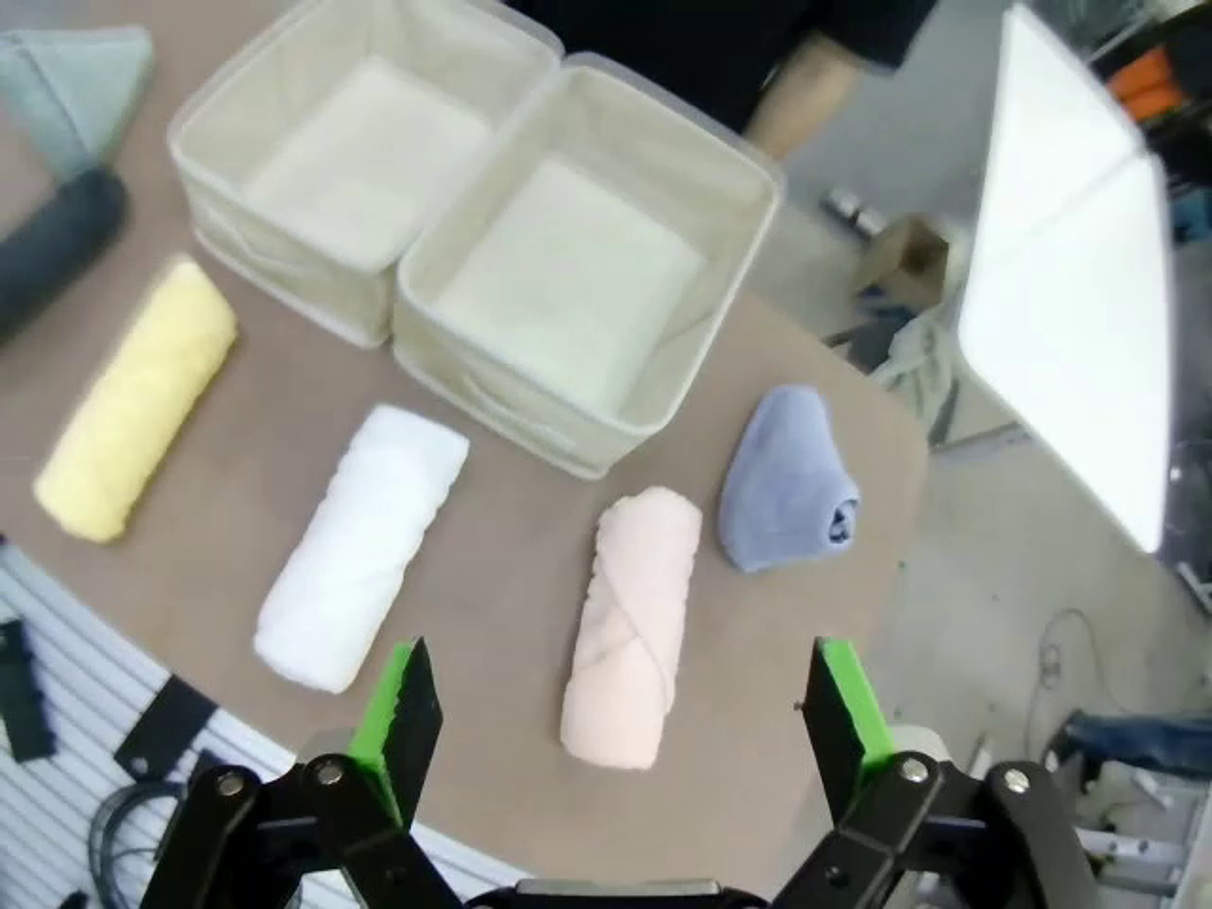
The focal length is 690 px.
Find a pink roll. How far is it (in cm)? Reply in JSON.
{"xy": [633, 620], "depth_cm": 52.6}
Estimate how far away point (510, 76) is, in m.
0.561
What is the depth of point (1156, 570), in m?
2.363
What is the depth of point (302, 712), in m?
0.495
